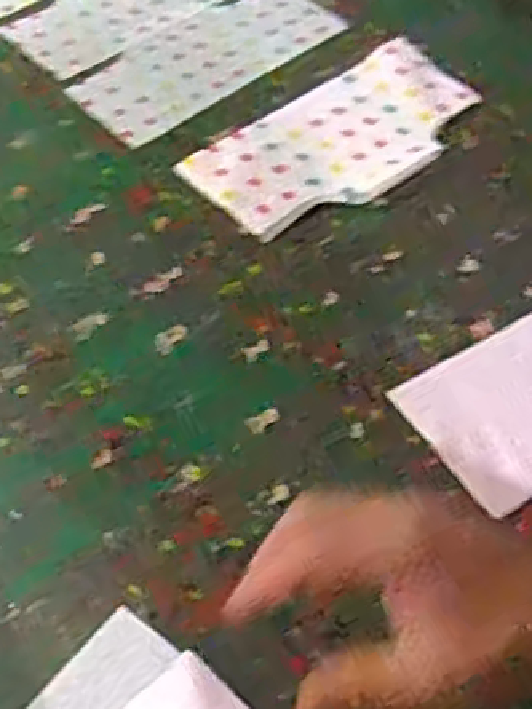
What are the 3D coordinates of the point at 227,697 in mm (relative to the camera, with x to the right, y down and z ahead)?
(-23, 204, 544)

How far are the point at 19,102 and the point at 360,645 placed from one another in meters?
0.667

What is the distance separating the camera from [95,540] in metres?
0.603

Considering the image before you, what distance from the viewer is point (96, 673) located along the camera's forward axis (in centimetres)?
54.9

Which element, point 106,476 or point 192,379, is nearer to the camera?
point 106,476

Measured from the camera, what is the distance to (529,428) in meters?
0.687

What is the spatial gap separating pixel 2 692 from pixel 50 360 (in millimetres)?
253

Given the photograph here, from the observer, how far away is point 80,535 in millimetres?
602

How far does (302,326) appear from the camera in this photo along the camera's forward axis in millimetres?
746

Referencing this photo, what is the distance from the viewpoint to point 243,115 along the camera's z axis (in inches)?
35.32

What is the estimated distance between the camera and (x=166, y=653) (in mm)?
558

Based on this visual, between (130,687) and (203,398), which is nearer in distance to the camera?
(130,687)

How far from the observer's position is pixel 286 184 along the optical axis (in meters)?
0.833

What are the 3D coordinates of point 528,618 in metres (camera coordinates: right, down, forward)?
(0.107, 0.109, 0.384)

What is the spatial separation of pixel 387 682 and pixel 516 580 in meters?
0.069

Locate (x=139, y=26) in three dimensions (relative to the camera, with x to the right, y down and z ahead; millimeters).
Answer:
(-134, -346, 998)

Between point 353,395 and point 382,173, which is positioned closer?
point 353,395

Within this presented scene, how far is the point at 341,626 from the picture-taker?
1.331ft

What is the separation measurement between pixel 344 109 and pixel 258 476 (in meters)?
0.415

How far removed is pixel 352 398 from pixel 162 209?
0.244 m

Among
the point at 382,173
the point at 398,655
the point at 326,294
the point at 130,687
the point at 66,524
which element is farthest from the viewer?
the point at 382,173

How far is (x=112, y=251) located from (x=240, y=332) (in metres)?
0.133

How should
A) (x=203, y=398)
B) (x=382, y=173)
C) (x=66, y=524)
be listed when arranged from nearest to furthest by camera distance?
(x=66, y=524) → (x=203, y=398) → (x=382, y=173)
